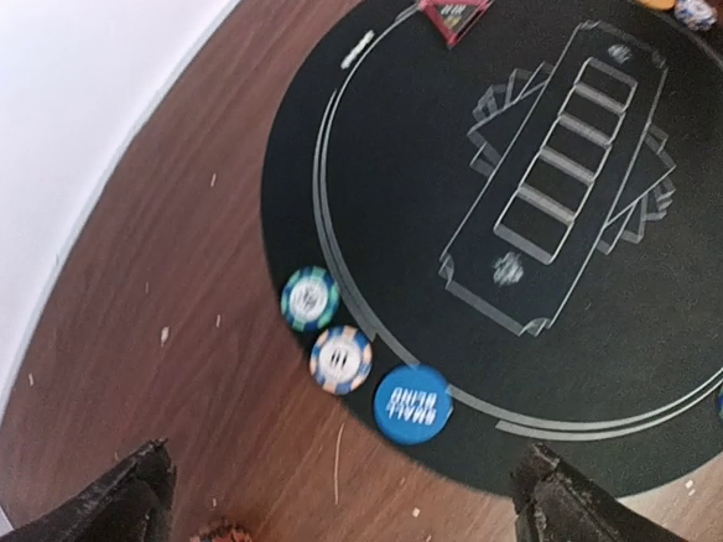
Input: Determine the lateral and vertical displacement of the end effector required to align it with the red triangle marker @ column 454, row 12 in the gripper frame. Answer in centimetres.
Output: right 9.8 cm; up 15.4 cm
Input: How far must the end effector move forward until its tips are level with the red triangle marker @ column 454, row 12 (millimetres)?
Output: 313 mm
